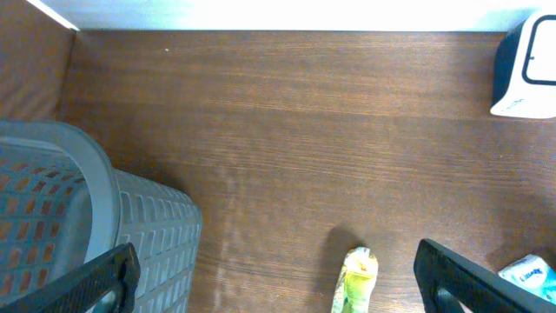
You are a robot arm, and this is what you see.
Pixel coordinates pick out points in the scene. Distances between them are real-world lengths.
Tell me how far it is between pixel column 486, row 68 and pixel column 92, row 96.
around 710 mm
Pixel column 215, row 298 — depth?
around 445 mm
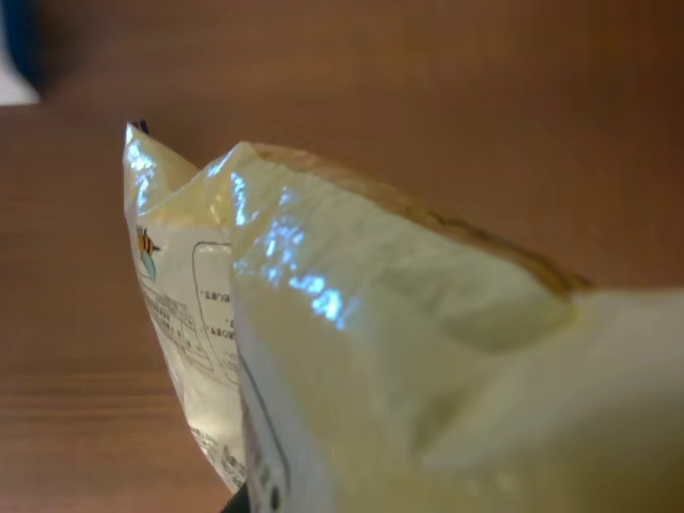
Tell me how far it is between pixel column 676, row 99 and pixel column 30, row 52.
around 598 mm
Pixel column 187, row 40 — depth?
around 433 mm
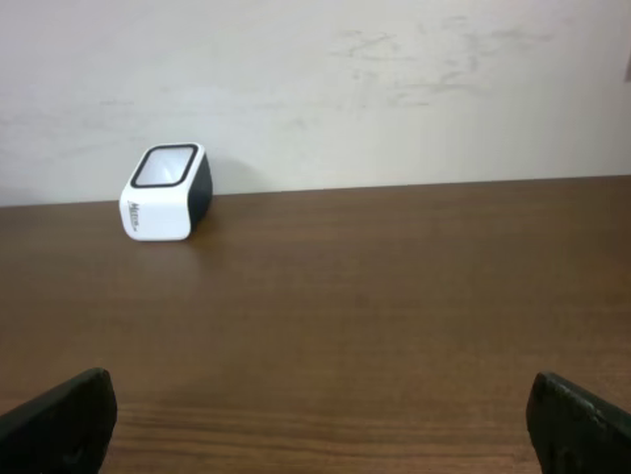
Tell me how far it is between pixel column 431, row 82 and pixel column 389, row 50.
around 69 mm
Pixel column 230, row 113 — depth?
around 600 mm
